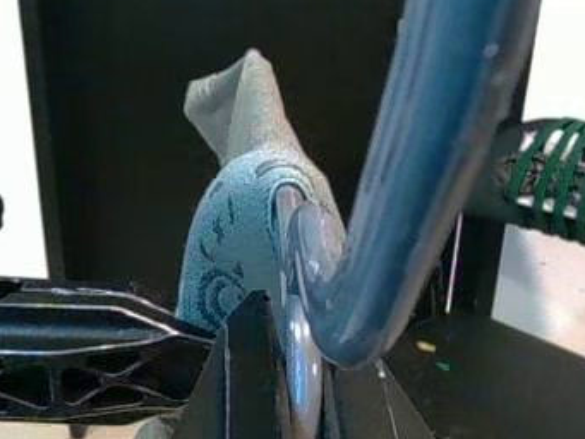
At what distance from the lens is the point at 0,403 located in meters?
0.131

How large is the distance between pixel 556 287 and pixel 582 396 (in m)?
0.240

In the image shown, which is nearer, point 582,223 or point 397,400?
point 397,400

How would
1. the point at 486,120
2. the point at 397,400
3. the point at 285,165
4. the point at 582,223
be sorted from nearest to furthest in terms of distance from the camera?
the point at 486,120, the point at 397,400, the point at 285,165, the point at 582,223

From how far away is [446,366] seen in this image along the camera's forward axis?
0.951 m

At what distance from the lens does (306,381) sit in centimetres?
7.9

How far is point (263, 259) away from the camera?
0.376 feet

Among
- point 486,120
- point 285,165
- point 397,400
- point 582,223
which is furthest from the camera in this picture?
point 582,223

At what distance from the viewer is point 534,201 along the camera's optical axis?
971 millimetres

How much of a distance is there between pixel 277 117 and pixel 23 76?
94.2 cm

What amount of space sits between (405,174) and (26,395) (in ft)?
0.326

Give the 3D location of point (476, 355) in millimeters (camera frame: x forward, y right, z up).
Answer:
(973, 246, -185)

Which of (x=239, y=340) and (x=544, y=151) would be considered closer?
(x=239, y=340)

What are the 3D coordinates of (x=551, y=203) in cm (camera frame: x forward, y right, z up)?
(96.0, 33.9, 2.1)

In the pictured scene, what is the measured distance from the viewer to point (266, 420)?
0.072 m

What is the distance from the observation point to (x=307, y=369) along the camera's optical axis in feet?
0.263

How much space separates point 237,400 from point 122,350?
5.7 cm

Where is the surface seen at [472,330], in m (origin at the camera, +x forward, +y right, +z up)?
(1.025, 0.254, -0.158)

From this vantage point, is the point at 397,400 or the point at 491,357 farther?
the point at 491,357

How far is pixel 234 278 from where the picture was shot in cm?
11.9

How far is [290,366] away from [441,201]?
3.0cm

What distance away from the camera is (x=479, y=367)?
3.126 ft
